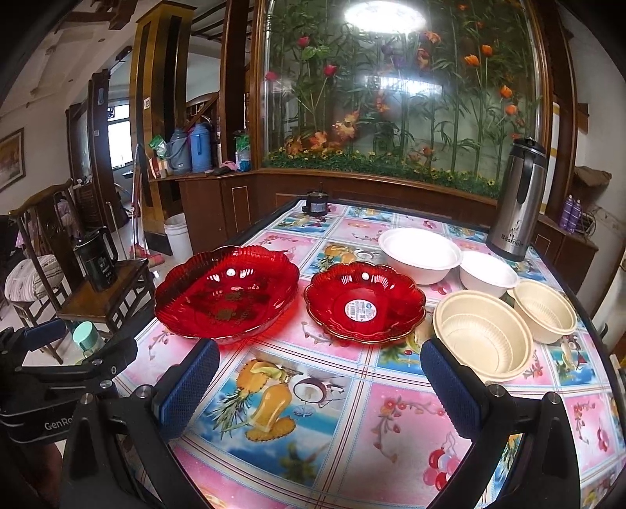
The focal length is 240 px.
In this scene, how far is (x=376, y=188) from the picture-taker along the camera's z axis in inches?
50.14

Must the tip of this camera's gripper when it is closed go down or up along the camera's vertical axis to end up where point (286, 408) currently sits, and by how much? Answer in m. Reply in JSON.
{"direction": "down", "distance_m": 0.098}

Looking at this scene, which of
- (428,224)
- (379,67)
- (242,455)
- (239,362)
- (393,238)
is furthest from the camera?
(379,67)

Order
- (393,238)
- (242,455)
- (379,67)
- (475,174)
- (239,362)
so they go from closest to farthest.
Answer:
(242,455) → (239,362) → (393,238) → (379,67) → (475,174)

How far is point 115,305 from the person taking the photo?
0.666 m

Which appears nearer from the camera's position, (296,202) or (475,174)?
(296,202)

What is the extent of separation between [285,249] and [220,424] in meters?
0.351

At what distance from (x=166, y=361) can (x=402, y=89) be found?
1.484 m

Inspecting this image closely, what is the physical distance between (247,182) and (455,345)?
4.919 ft

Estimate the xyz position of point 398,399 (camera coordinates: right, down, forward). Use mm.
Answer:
(80, 133, 210)

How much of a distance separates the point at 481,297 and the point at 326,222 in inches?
16.15

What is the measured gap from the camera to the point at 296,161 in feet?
4.500

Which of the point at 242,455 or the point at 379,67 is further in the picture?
the point at 379,67

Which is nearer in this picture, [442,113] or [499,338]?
[499,338]

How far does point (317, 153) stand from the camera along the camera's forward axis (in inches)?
51.75

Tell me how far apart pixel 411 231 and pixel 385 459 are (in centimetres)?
38.8

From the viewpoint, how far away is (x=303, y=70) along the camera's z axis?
3.502ft

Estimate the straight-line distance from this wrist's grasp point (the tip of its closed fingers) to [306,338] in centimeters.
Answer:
16.2

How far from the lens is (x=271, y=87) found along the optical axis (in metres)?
1.170

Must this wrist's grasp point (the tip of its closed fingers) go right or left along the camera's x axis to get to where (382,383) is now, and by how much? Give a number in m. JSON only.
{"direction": "right", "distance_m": 0.065}

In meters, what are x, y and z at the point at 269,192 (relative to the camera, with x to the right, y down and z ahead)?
(-0.325, -0.494, 1.481)

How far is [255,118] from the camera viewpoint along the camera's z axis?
1254 mm

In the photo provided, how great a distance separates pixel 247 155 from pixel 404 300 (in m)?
1.406

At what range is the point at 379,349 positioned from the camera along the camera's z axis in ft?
0.883

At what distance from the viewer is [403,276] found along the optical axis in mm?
347

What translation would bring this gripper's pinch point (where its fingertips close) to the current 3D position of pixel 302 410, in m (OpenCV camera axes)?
(-0.017, 0.099, 0.073)

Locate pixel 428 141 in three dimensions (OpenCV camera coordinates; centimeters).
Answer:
(61.5, -72.2, 112.3)
